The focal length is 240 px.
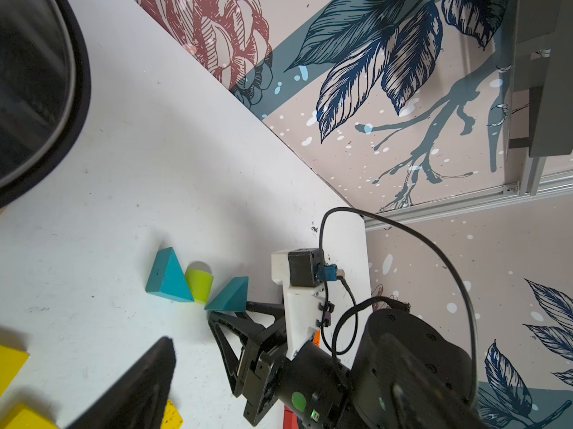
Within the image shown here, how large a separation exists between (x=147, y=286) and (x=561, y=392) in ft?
2.578

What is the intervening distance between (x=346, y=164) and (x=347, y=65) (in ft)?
0.858

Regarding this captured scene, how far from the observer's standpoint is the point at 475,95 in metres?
0.455

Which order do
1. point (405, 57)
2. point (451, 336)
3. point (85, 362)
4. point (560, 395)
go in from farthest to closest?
point (451, 336), point (560, 395), point (405, 57), point (85, 362)

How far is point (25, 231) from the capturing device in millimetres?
172

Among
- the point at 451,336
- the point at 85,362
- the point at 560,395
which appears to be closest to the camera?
the point at 85,362

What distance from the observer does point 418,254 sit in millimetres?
773

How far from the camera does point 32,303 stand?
16.8 centimetres

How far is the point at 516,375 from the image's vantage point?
0.561 m

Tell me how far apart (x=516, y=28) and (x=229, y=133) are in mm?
332

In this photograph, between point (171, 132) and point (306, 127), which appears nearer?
point (171, 132)

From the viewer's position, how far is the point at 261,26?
1.144 ft

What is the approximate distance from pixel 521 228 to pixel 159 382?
858 millimetres

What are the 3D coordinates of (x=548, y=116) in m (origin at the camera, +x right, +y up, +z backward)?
(0.279, 0.099, -0.271)

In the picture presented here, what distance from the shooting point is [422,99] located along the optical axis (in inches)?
18.34

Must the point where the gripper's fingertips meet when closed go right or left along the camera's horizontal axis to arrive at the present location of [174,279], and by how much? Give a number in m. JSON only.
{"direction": "left", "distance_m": 0.104}

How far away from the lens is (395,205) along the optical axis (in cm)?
81.5

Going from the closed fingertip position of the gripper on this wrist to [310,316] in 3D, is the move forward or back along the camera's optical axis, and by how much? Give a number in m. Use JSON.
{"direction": "forward", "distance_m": 0.137}

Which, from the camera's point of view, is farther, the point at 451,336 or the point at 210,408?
the point at 451,336

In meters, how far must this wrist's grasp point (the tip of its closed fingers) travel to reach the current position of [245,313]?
0.225

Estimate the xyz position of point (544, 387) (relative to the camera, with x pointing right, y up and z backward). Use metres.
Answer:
(0.529, -0.334, -0.531)

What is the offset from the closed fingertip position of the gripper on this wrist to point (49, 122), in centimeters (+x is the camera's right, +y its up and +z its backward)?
(-10.5, 8.9, -0.9)

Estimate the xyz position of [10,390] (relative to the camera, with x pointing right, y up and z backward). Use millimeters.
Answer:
(-185, -111, -153)

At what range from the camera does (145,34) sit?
0.290m

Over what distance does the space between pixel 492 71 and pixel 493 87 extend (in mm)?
38

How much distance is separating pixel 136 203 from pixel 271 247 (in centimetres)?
22.1

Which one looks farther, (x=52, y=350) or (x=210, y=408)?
(x=210, y=408)
